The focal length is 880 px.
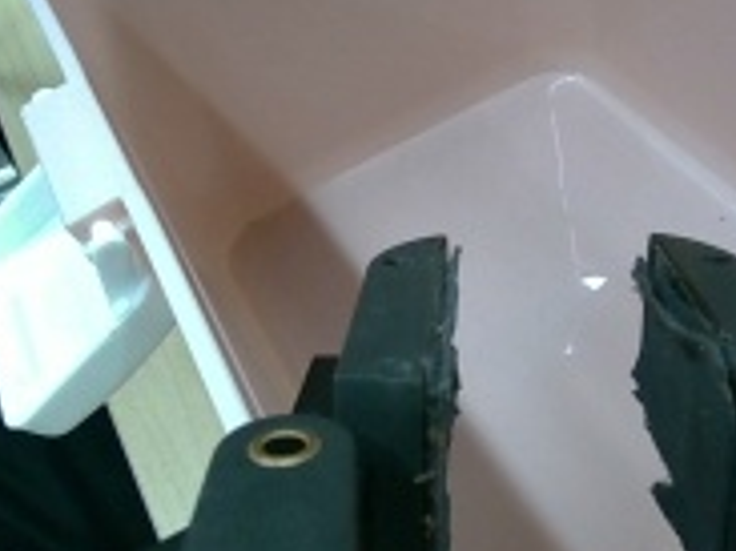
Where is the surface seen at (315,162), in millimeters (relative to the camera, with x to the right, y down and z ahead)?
(-16, -37, 291)

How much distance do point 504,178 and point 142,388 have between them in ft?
0.421

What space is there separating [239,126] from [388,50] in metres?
0.052

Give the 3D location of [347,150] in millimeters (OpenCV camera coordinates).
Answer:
(-6, -42, 294)

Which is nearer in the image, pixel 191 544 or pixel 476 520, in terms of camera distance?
pixel 191 544

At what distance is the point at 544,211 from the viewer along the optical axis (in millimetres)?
270

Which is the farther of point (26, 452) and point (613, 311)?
point (26, 452)

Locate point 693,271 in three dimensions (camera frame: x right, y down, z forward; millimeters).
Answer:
(34, 0, 88)

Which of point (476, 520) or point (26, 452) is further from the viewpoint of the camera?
point (26, 452)

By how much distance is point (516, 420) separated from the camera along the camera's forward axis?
0.228 metres

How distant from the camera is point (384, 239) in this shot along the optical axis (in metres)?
0.278

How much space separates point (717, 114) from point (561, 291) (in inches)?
2.84

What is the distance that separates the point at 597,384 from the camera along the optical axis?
0.751 ft

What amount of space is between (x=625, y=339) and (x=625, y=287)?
0.018m

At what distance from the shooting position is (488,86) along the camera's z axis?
0.303 meters

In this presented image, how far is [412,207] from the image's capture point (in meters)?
0.284

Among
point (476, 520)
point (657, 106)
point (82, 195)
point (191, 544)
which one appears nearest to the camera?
point (191, 544)

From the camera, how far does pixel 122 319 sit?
0.134 m

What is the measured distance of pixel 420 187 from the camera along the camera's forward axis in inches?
11.38

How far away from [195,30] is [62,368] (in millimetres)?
133

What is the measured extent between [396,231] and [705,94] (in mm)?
104

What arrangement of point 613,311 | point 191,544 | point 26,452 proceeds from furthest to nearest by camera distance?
point 26,452, point 613,311, point 191,544

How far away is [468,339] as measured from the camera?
247 mm
